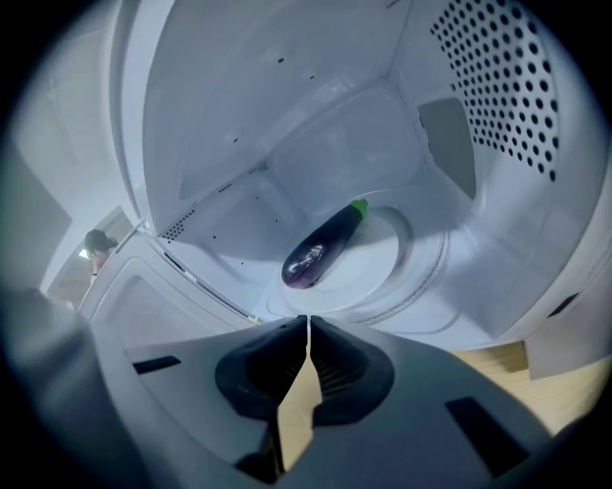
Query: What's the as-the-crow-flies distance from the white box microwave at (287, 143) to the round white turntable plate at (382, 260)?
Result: about 25.8cm
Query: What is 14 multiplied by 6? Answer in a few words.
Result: It is 84.
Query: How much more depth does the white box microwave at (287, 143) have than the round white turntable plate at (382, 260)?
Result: about 8.4cm
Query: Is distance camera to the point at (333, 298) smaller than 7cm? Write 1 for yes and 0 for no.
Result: 0
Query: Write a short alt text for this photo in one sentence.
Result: A wrist camera view of a purple eggplant on a white plate inside a microwave.
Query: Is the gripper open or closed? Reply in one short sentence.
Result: The gripper looks closed, with its tips together.
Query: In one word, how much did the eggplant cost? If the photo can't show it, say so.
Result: Unknown
